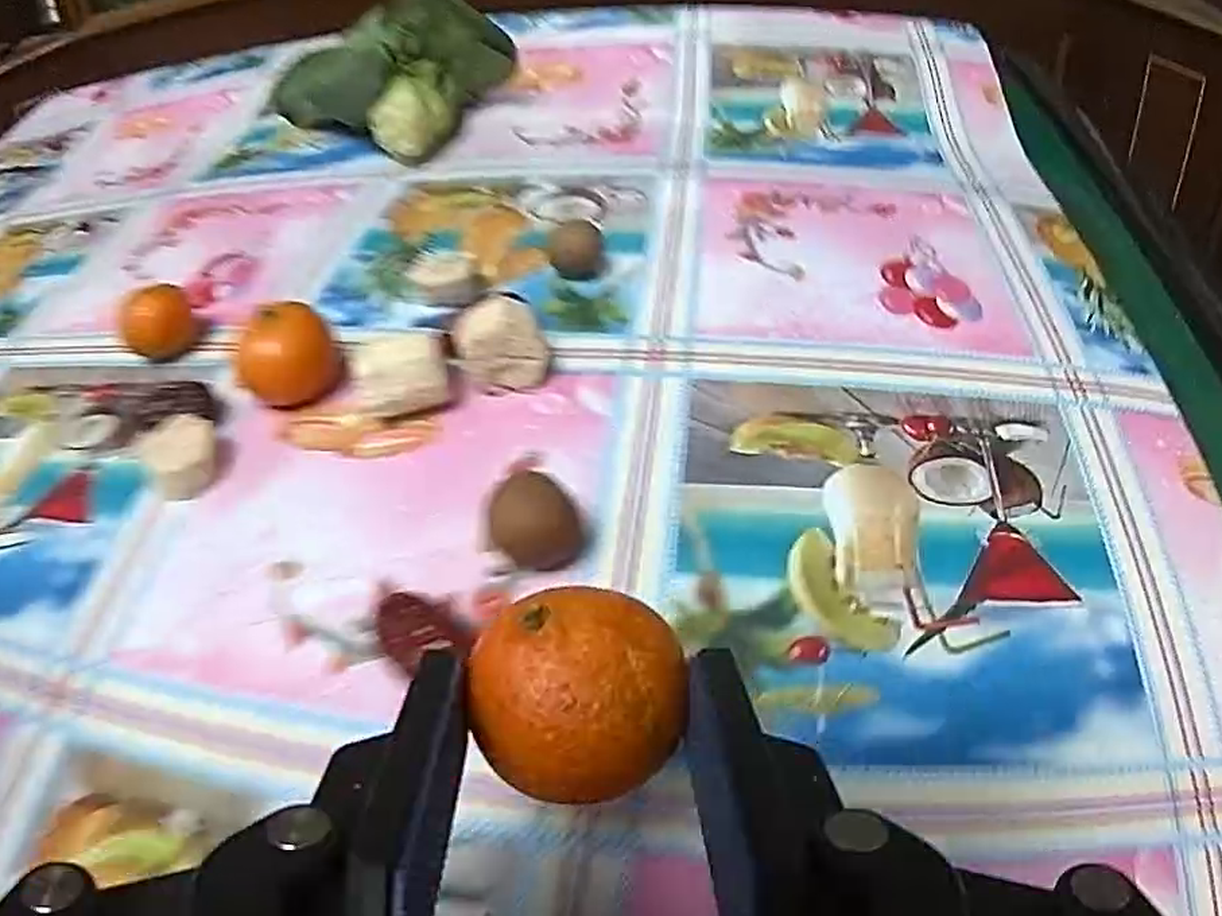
4.5 centimetres: is the brown round fruit at 530,519 wider than that? (yes/no)
Answer:
No
Which is closer to where the photo was taken from, the orange at 575,676 or the brown round fruit at 530,519?
Answer:
The orange
